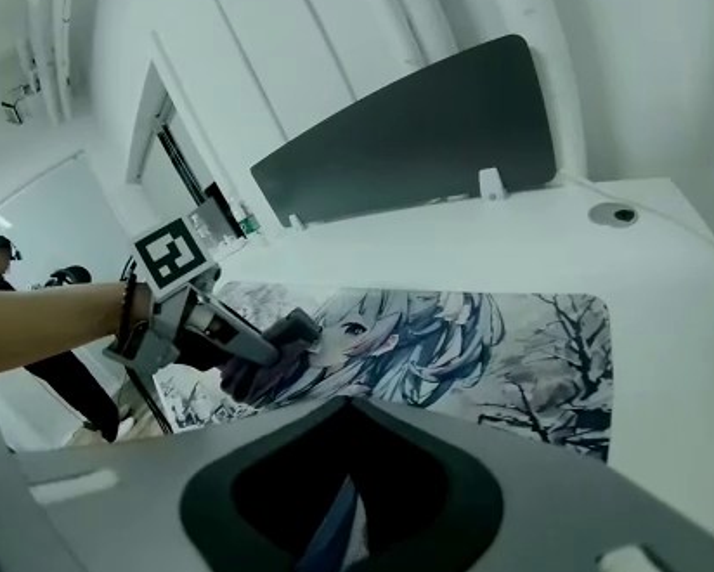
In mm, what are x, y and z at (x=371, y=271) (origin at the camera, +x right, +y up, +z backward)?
(23, 23, -412)

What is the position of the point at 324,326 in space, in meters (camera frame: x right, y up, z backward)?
(-0.042, -0.054, -0.344)

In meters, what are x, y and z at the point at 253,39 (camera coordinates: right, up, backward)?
(-0.305, 0.731, -0.560)

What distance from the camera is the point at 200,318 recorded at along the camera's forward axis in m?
0.236

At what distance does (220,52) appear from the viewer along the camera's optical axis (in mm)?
640

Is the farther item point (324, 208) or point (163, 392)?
point (324, 208)

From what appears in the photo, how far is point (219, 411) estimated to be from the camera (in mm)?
286

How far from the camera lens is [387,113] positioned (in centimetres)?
43.0

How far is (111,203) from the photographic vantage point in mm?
2091

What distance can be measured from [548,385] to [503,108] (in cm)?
39.0

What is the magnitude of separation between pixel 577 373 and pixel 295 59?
85.6 cm

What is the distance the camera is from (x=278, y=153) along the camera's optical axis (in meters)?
0.653

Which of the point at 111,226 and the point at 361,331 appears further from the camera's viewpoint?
the point at 111,226

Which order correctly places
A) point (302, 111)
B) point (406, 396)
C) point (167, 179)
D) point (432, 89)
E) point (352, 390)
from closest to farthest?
1. point (406, 396)
2. point (352, 390)
3. point (432, 89)
4. point (302, 111)
5. point (167, 179)

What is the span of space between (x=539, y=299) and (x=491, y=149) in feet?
0.954

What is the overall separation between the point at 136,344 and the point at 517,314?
14.58 inches

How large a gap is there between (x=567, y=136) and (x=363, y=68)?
18.29 inches

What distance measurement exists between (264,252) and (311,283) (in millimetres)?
423

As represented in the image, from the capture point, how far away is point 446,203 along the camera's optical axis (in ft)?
1.659

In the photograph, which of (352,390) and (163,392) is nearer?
(352,390)

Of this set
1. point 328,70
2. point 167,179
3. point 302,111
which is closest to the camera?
point 328,70

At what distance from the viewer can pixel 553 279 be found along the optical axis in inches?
9.23

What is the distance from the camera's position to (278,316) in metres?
0.421
